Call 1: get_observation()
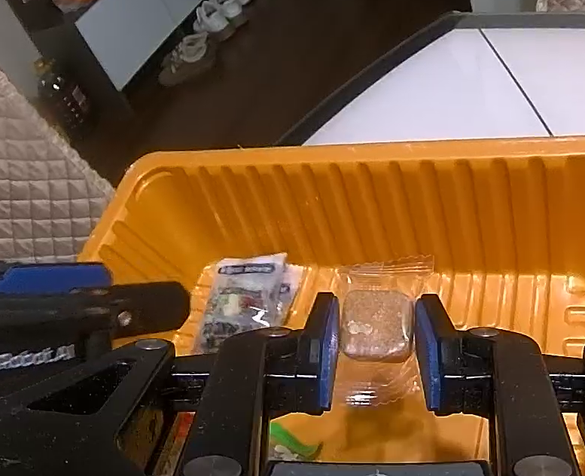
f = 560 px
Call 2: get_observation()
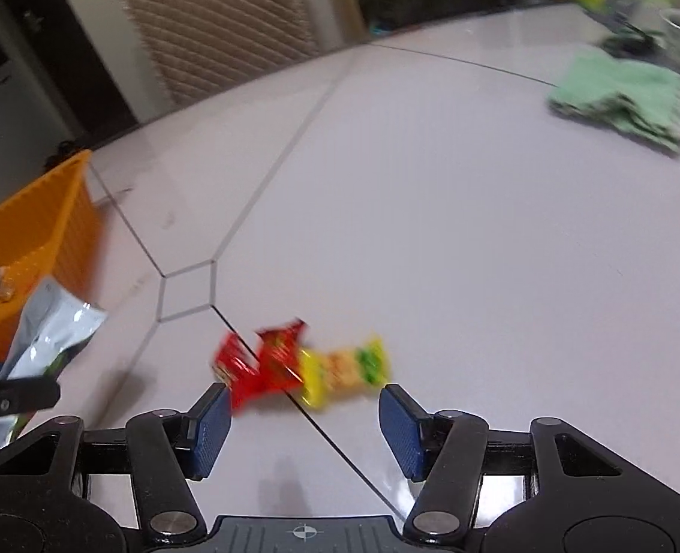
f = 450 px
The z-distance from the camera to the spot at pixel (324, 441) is 21.7 cm.
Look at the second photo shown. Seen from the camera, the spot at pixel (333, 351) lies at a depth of 25.2 cm.
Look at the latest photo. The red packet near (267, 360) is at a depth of 23.6 cm.
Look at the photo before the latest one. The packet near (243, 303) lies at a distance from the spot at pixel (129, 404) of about 20.7 cm.
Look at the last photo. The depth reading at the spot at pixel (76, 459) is 6.7 cm.
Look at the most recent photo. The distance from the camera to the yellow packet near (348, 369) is 22.6 cm.
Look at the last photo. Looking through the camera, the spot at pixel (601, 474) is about 6.9 cm away.
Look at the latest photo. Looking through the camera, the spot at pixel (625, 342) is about 20.3 cm away.
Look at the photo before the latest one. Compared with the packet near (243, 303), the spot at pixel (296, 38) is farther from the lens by 166.1 cm.
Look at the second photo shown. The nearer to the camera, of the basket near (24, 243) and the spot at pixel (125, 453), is the spot at pixel (125, 453).
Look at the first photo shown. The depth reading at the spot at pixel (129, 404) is 7.6 cm.
